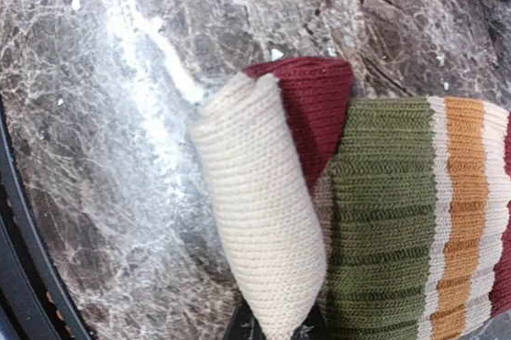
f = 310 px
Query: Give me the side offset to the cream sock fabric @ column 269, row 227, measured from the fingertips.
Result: left: 0.2 centimetres
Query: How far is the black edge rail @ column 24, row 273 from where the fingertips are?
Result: 10.3 centimetres
